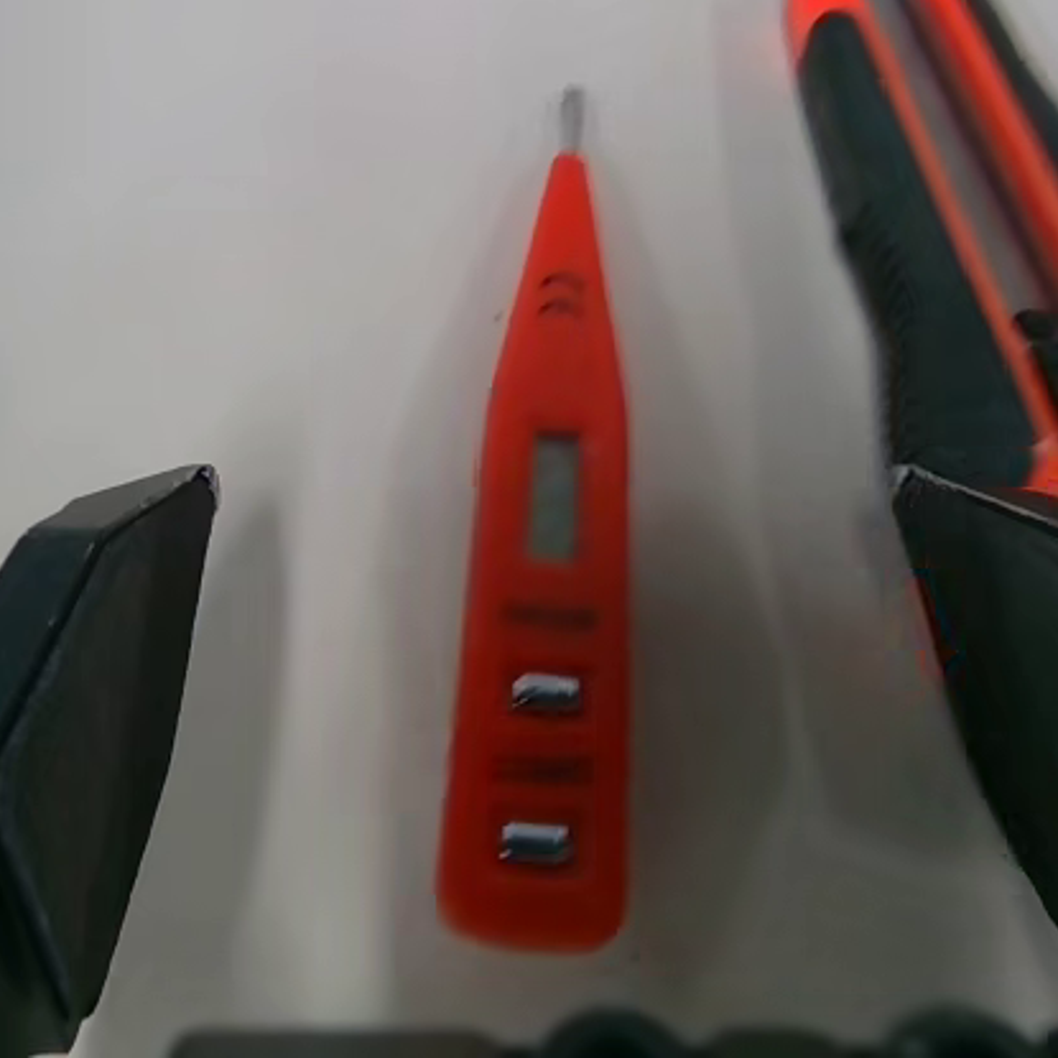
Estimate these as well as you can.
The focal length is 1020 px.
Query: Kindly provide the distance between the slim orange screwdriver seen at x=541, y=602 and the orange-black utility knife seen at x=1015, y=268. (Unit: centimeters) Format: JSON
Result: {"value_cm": 7.9}
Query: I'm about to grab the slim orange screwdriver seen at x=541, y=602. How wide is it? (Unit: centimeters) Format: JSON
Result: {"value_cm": 1.6}
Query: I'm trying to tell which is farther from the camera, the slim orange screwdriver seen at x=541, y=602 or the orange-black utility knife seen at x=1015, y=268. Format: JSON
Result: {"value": "orange-black utility knife"}
